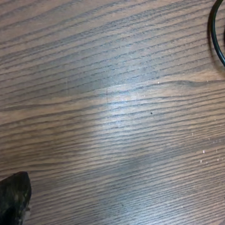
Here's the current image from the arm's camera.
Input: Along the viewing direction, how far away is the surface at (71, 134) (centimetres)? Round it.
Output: Approximately 19 centimetres
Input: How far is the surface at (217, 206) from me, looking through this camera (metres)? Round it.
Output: Approximately 0.21 metres
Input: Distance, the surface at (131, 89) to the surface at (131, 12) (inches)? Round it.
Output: Approximately 3 inches
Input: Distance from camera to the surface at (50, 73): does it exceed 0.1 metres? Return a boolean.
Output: True
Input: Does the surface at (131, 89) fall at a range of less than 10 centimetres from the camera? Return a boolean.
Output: False
